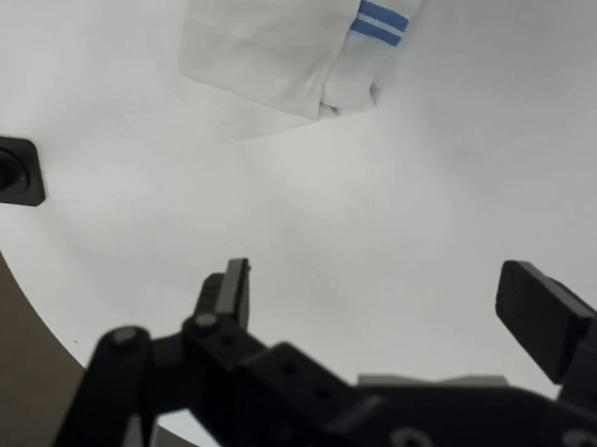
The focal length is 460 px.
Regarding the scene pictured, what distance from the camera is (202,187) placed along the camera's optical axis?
49.1 centimetres

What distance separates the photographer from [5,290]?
160.1 cm

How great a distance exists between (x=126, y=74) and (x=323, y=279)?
0.974 ft

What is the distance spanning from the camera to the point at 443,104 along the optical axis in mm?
418

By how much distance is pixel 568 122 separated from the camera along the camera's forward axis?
0.407m

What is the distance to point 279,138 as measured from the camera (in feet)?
1.493

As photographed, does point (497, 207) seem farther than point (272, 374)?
Yes

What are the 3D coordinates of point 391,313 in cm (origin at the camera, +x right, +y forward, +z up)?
(10.6, 52.3, -10.2)

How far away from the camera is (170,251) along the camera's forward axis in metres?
0.532

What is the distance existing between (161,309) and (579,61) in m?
0.509

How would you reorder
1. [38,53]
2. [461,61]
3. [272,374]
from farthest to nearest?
[38,53]
[461,61]
[272,374]

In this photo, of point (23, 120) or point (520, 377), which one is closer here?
point (23, 120)

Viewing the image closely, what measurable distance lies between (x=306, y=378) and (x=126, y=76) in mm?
434

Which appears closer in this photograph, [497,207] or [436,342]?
[497,207]

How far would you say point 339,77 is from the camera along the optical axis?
422 mm

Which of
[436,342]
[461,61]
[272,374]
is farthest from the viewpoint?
[436,342]

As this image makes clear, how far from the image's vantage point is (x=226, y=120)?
1.490 feet

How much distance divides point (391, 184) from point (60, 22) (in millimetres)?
354

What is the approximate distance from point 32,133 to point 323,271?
1.148 ft

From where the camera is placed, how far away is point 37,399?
6.079ft

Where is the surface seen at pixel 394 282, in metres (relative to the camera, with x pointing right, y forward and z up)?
(0.106, 0.506, -0.065)

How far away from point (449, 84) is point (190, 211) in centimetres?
29.4

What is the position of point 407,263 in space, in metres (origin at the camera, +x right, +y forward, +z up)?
(0.117, 0.493, -0.043)
